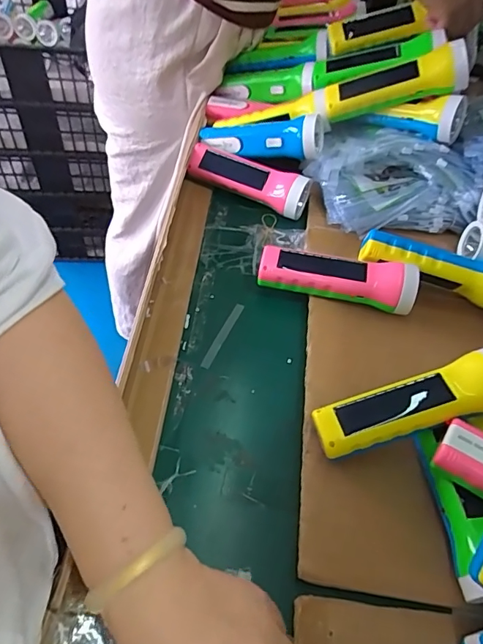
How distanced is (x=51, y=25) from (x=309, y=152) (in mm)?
880

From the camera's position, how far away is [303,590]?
33.8 cm

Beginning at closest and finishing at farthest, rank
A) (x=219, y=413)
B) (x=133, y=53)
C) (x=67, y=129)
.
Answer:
(x=219, y=413) → (x=133, y=53) → (x=67, y=129)

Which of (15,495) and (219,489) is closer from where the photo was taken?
(15,495)

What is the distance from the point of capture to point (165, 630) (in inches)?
9.87

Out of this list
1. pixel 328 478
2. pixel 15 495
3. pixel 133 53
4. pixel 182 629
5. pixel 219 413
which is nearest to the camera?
pixel 182 629

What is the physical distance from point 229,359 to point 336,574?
0.699 feet

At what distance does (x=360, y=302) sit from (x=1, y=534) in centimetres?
37.4

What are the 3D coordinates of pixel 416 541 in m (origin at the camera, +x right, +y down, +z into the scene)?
(0.139, 0.174, 0.368)

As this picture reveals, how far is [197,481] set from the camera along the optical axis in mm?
402

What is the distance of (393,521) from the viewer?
37.4cm

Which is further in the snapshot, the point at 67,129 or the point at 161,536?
the point at 67,129

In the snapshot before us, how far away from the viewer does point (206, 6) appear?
60.9cm

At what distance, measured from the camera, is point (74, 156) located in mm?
1140

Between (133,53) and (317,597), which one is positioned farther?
(133,53)

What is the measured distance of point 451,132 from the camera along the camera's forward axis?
21.33 inches

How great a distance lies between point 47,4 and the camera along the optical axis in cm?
118.9

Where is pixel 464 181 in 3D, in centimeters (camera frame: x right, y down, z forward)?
(26.2, -16.6, 54.6)

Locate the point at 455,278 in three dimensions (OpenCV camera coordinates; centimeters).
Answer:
(22.8, -4.6, 49.4)

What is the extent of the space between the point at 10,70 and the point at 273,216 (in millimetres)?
820

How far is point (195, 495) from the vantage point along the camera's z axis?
1.297ft

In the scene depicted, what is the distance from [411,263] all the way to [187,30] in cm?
43.8

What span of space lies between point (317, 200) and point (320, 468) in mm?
333
